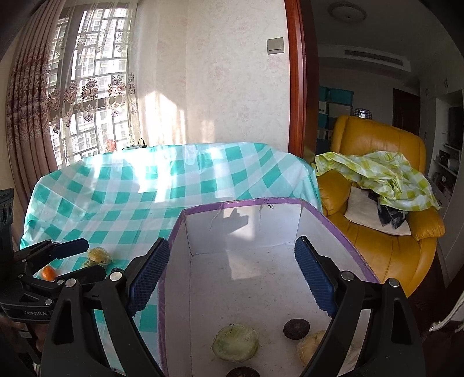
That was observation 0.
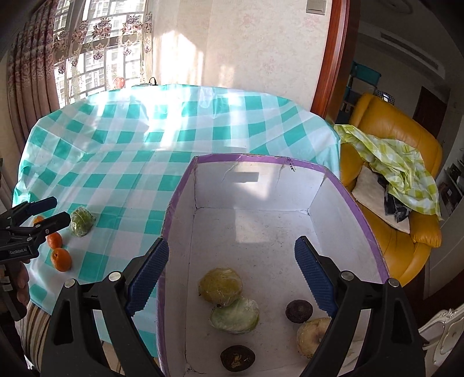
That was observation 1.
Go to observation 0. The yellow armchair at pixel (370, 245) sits 63.0 centimeters from the camera.
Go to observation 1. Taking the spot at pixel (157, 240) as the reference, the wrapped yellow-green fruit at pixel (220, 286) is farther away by 10.2 centimeters.
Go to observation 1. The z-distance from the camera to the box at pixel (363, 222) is 20.9 centimeters.
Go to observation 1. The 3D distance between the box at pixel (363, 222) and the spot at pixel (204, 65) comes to 124.7 centimeters.
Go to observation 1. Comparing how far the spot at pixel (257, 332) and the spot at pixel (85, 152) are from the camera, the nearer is the spot at pixel (257, 332).
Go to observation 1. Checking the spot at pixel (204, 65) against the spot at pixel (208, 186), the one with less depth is the spot at pixel (208, 186).
